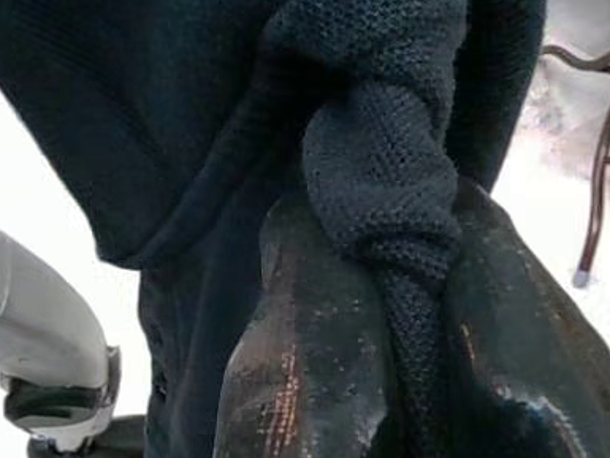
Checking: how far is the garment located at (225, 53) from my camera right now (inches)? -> 3.5 inches
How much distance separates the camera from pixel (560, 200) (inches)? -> 45.3 inches
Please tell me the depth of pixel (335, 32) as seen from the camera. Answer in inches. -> 2.8 inches
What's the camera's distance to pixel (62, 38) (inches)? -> 4.3 inches
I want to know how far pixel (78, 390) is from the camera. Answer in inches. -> 20.3 inches
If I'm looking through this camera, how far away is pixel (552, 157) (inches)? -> 47.7 inches
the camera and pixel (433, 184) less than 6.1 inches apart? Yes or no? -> Yes
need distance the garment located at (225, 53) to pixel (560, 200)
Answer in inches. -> 45.8 inches
